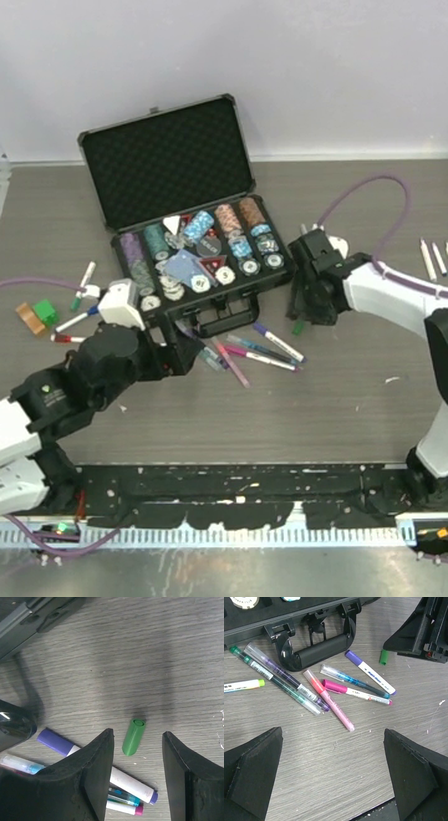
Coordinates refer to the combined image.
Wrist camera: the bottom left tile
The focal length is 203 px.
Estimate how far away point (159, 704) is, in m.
0.155
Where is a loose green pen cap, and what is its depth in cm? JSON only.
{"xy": [134, 736], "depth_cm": 16.0}
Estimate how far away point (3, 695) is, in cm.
17.1
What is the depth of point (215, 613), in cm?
12.3
